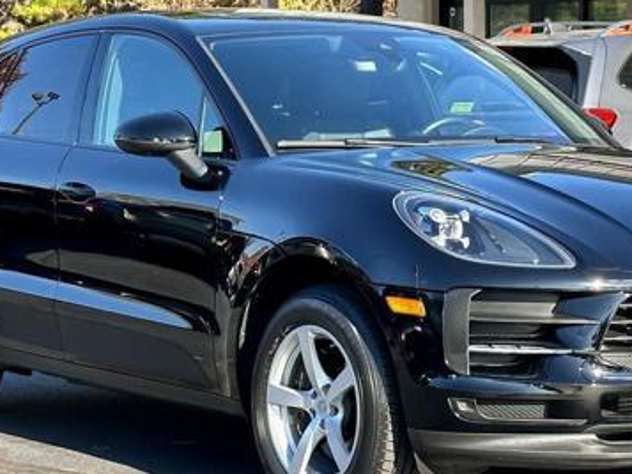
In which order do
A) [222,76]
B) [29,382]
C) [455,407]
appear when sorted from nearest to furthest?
[455,407], [222,76], [29,382]

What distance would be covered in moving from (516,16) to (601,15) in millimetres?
1631

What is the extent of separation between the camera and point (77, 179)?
307 inches

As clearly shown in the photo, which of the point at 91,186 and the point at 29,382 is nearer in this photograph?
the point at 91,186

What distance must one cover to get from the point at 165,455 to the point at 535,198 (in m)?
2.17

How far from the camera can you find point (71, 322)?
7.82 meters

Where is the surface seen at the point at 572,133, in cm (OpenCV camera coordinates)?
(98, -40, 783)

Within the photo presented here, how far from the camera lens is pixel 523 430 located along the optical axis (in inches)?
244

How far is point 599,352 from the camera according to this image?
20.2 ft

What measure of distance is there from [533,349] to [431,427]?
397mm

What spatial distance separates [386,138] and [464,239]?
1.06m

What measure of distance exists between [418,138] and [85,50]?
62.6 inches

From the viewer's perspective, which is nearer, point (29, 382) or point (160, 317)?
point (160, 317)

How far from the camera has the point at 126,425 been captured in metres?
8.71

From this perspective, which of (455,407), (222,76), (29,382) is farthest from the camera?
(29,382)

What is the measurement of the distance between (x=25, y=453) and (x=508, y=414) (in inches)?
101

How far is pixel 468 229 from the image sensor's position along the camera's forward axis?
637cm

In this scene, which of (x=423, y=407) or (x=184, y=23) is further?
(x=184, y=23)

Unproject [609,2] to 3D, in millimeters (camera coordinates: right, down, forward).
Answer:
(3930, -3138, 27452)

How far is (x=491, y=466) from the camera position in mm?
6265

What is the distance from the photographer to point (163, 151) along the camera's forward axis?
713cm

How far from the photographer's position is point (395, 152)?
707cm

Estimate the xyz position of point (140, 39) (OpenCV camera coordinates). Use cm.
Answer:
(-67, -75, 789)
